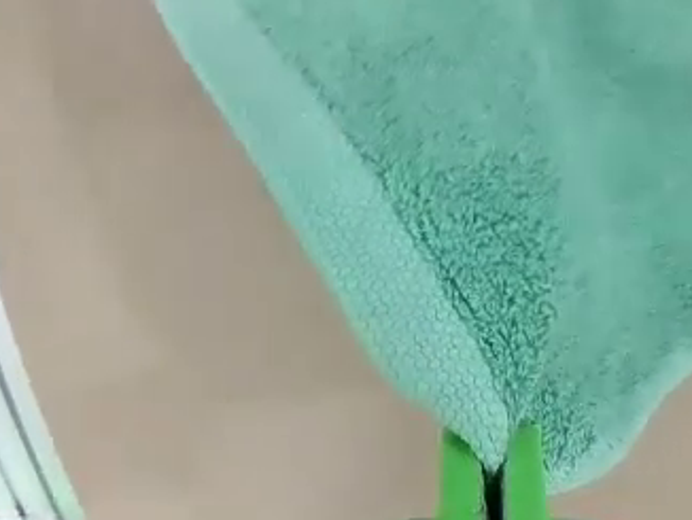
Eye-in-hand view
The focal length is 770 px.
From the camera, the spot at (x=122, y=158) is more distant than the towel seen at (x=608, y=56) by 4.0 cm.
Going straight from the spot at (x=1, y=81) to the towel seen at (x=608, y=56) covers 20.6 cm.
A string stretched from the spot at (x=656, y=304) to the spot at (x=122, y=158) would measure 18.9 cm.
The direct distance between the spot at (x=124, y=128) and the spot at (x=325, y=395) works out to 12.0 cm.
